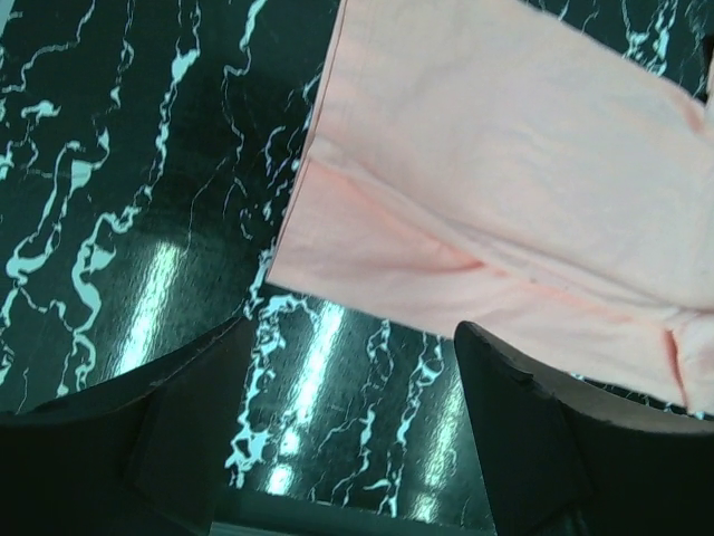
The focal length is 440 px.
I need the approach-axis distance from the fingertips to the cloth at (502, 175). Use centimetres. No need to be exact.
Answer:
24 cm
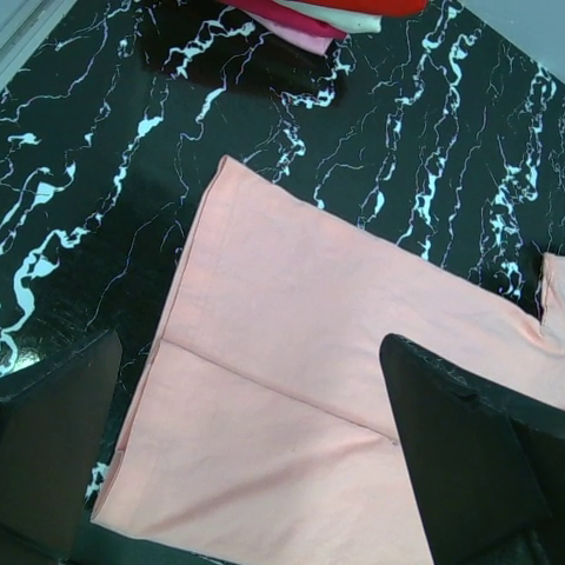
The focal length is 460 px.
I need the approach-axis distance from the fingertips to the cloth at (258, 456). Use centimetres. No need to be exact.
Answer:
6 cm
